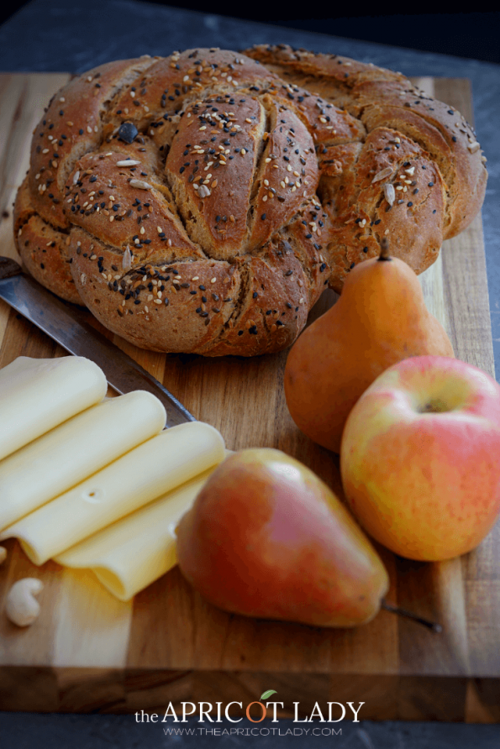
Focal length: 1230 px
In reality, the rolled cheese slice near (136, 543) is 2.8 cm wide.
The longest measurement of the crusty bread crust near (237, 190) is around 23.4 cm.
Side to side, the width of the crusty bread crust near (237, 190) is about 15.1 cm.
